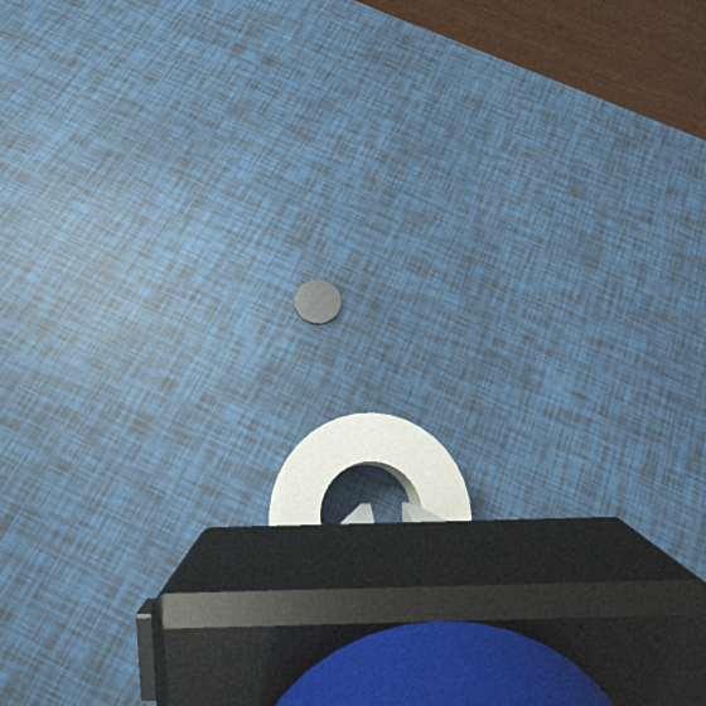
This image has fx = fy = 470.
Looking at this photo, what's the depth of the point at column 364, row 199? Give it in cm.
19.9 cm

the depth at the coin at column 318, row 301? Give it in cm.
18.2 cm

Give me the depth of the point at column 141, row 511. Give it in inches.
6.2 in

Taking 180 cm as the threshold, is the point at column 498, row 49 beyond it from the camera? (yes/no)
no

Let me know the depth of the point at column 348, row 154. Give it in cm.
20.5 cm

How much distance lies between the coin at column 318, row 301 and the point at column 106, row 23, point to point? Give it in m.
0.169 m

